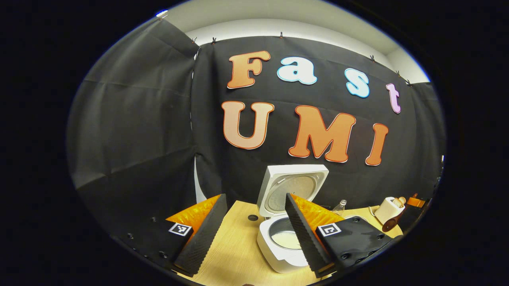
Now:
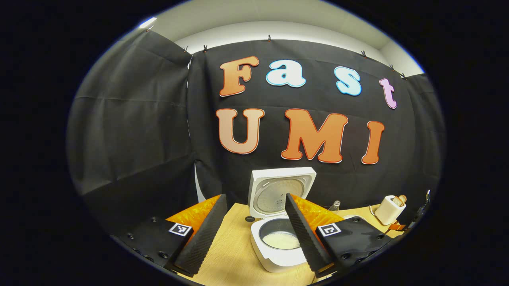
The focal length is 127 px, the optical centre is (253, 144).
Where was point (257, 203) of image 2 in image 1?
[268, 201]
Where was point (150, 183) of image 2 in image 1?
[147, 177]
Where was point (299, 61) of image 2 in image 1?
[310, 60]
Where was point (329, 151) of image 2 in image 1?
[336, 150]
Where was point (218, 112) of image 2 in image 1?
[224, 104]
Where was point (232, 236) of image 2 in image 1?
[236, 236]
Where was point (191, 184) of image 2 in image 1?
[190, 179]
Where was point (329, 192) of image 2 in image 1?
[331, 192]
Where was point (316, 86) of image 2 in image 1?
[326, 85]
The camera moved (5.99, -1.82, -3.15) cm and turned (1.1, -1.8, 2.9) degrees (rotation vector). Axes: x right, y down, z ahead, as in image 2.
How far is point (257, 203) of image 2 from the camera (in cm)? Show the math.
In image 1: (268, 201)
Lens distortion: too large to triangulate
Estimated depth ≈ 40.8 cm
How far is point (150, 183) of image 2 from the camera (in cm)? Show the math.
In image 1: (147, 177)
Lens distortion: too large to triangulate
Estimated depth ≈ 48.1 cm
